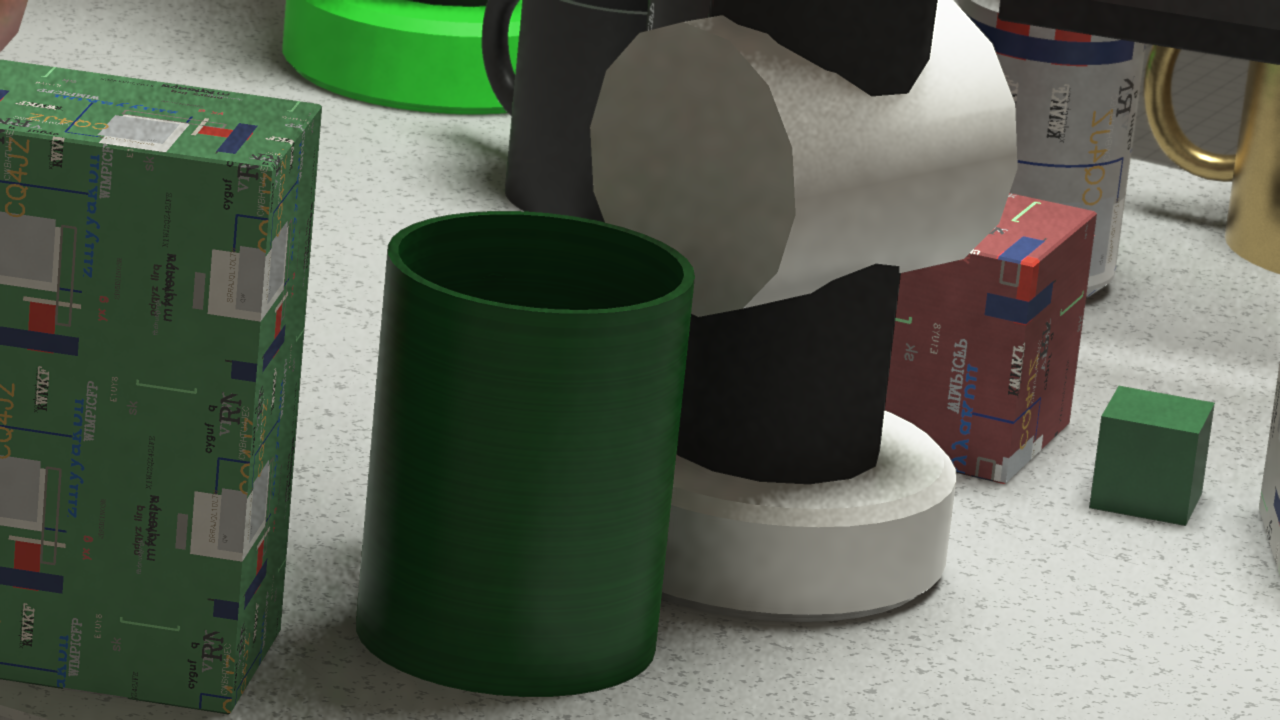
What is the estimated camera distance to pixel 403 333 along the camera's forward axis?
4.809 ft

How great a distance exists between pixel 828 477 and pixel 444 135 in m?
0.428

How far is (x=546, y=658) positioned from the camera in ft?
4.851

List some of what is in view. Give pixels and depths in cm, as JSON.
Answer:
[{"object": "mug", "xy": [523, 452], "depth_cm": 145.6}]

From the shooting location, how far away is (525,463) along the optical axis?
145.8 centimetres

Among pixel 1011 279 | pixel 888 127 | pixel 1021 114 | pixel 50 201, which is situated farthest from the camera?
pixel 1021 114

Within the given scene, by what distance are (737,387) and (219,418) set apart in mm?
188

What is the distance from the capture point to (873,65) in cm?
151.6

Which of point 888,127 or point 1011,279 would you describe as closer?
point 888,127

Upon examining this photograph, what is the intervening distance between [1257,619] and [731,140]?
22.1 cm

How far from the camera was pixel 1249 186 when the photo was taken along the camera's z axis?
1.901 meters

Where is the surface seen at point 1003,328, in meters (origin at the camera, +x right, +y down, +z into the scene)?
(0.111, -0.010, 1.657)

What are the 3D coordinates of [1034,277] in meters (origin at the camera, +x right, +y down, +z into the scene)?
(0.120, -0.025, 1.651)

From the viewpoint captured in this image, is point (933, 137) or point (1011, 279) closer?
point (933, 137)

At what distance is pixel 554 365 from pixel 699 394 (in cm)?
11.7

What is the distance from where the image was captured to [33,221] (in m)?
1.413

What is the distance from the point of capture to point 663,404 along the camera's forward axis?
58.04 inches

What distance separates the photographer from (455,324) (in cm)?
145.0
